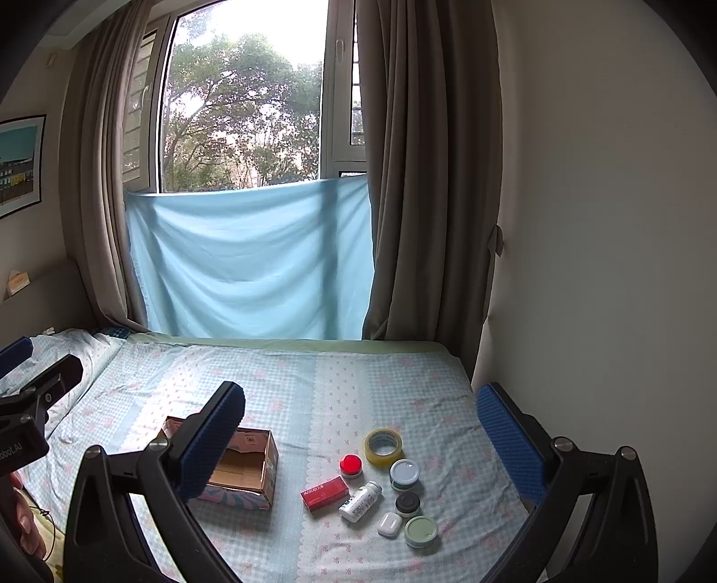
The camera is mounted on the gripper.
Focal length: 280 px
What's the depth of the spot at (336, 284) in this frame? Use inches. Round it. Write numbers in words.
Forty-eight inches.
Next: the spot at (592, 300) or the spot at (175, 258), which is closer to the camera?
The spot at (592, 300).
Can you tell how far the spot at (225, 163) is from the camera? Use inches. Round it. Write numbers in words.
Forty inches.
